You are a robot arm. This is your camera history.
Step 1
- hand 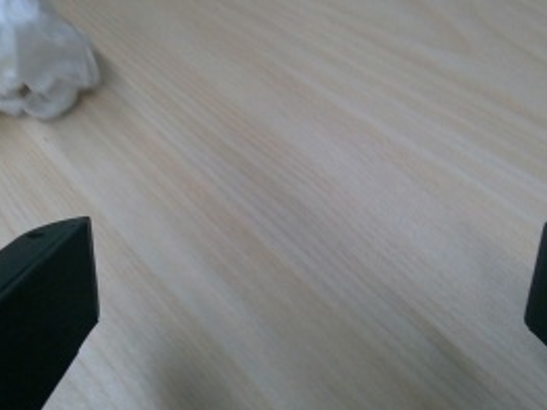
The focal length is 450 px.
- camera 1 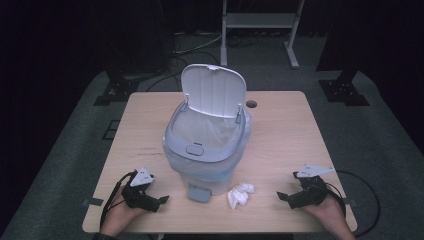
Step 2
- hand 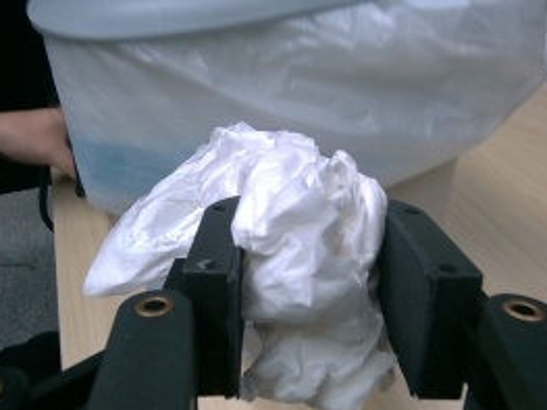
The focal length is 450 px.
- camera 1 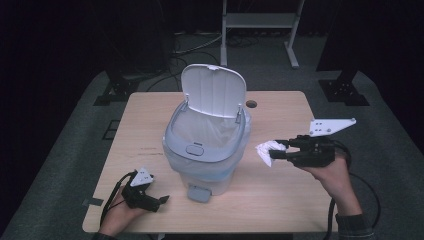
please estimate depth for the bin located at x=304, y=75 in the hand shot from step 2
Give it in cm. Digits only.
14.6

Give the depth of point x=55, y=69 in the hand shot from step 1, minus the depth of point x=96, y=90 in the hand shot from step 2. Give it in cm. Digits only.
-2.6

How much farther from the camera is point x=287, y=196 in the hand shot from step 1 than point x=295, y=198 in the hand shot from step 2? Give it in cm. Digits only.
5.1

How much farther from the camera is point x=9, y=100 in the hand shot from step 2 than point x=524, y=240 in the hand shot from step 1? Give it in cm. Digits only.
102.7

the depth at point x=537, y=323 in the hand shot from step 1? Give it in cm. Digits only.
8.7

